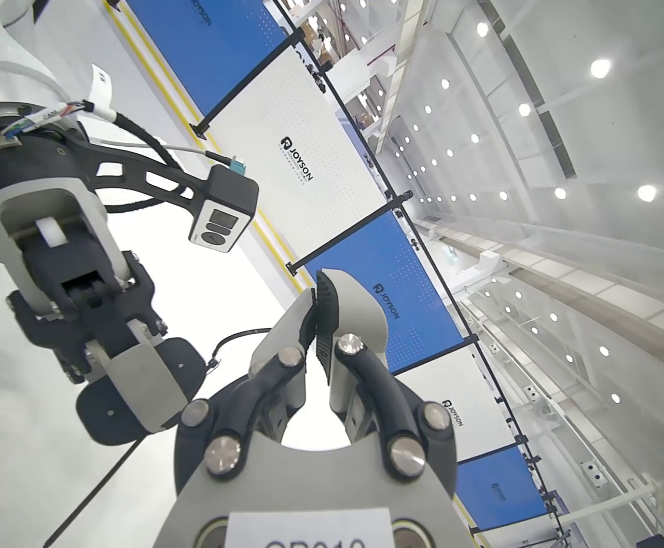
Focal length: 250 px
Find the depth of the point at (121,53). 1.35 metres.
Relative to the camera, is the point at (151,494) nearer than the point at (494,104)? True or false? True.
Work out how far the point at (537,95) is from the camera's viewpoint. 3.26 metres.
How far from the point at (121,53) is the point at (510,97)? 4.76 metres.
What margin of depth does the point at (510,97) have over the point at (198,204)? 3.46 metres.
